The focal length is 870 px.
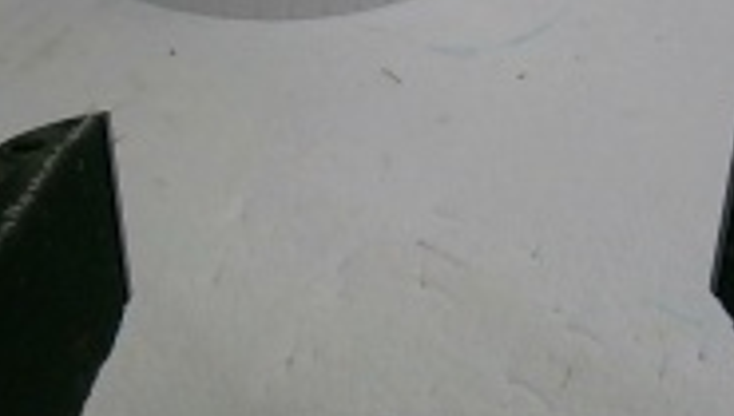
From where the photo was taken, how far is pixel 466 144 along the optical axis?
222 millimetres

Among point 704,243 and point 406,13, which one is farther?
point 406,13

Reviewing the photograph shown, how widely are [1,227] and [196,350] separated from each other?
104mm

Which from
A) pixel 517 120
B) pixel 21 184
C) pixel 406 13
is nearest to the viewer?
pixel 21 184

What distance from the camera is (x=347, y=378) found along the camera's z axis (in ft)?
0.58

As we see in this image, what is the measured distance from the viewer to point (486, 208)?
208 millimetres

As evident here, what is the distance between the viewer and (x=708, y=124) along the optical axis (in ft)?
0.75

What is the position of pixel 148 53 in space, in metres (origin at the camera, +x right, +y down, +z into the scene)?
(-0.062, -0.044, 0.243)

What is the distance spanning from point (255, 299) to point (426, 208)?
0.155 feet

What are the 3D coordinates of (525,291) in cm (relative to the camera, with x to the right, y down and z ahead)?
(3.5, 1.8, 19.2)

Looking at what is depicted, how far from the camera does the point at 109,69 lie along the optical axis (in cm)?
23.8

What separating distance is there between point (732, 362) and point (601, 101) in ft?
0.27

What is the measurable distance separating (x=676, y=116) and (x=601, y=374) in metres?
0.09

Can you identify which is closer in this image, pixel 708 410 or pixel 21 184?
pixel 21 184

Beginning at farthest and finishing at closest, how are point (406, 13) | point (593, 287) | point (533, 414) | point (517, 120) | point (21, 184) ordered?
point (406, 13) → point (517, 120) → point (593, 287) → point (533, 414) → point (21, 184)

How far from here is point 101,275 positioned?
0.10 meters

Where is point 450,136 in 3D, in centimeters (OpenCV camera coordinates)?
(2.1, -1.8, 22.4)

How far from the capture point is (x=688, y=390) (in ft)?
0.58

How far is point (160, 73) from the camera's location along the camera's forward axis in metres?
0.24

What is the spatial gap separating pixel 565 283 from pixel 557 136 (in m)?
0.05

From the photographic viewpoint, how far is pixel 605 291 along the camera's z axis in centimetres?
19.2

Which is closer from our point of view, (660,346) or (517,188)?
(660,346)

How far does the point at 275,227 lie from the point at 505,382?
0.210 feet
